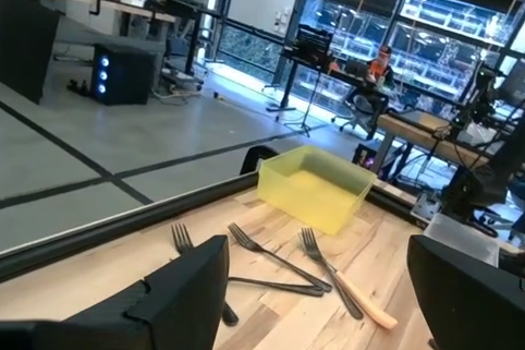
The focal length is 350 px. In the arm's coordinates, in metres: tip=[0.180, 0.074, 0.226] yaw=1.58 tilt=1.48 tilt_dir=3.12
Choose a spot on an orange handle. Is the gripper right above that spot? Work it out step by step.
Orange handle: at (376, 313)
Going straight down, the gripper lands: below the image
Error right in the image ≈ 0.189 m
Error up in the image ≈ 0.260 m
Image right, in the arm's axes = (cos(yaw), sin(yaw)) = (cos(1.58), sin(1.58)) = (-0.009, 1.000)
Image up, in the arm's axes = (-sin(yaw), cos(yaw)) = (-1.000, -0.009)
Move = error right · image right + error up · image up = 0.189 · (-0.009, 1.000) + 0.260 · (-1.000, -0.009) = (-0.262, 0.187) m
New position = tip + move = (0.180, 0.074) + (-0.262, 0.187) = (-0.082, 0.261) m
Length of the move = √((-0.262)² + 0.187²) = 0.322 m
Lined up (within 0.02 m)? 0.322 ≥ 0.02, so no
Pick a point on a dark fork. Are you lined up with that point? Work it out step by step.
Dark fork: at (245, 241)
Going straight down, the gripper lands: below the image
Error right in the image ≈ 0.003 m
Error up in the image ≈ 0.355 m
Image right, in the arm's axes = (cos(yaw), sin(yaw)) = (cos(1.58), sin(1.58)) = (-0.009, 1.000)
Image up, in the arm's axes = (-sin(yaw), cos(yaw)) = (-1.000, -0.009)
Move = error right · image right + error up · image up = 0.003 · (-0.009, 1.000) + 0.355 · (-1.000, -0.009) = (-0.355, 0.000) m
New position = tip + move = (0.180, 0.074) + (-0.355, 0.000) = (-0.175, 0.074) m
Length of the move = √((-0.355)² + 0.000²) = 0.355 m
Lined up (within 0.02 m)? 0.355 ≥ 0.02, so no
